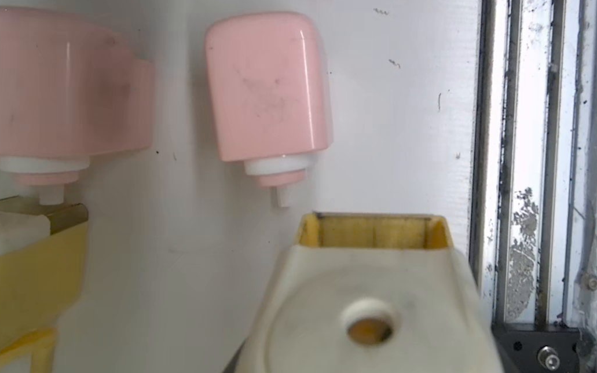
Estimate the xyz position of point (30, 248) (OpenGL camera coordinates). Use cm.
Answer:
(-13.7, -2.8, -24.0)

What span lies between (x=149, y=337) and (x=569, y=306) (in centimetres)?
28.2

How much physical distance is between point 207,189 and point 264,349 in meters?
0.207

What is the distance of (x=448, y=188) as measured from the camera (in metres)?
0.250

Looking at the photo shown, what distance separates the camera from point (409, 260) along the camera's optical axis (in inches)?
3.20

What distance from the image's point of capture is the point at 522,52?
22.8 cm

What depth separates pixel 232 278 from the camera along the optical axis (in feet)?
0.909

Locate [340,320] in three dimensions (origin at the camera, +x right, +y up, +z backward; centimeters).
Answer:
(0.8, -2.1, -7.0)

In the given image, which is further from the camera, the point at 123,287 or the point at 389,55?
the point at 123,287

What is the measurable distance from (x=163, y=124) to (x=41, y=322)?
122mm

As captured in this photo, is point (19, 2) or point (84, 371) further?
point (84, 371)

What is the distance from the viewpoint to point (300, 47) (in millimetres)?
175

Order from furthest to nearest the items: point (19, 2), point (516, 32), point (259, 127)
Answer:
point (19, 2)
point (516, 32)
point (259, 127)

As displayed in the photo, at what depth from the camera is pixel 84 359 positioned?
29.8 centimetres

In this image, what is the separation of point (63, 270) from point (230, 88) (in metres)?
0.162

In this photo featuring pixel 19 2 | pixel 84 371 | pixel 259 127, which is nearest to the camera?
pixel 259 127

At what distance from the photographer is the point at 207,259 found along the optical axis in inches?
10.92

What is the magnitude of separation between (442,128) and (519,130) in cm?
5.2

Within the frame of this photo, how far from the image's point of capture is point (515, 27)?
230 mm

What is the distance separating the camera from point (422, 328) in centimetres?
6.7

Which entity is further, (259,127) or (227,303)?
(227,303)

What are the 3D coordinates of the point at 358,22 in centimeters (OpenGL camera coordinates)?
(4.0, 10.1, -24.1)

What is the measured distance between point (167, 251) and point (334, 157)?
0.123 meters
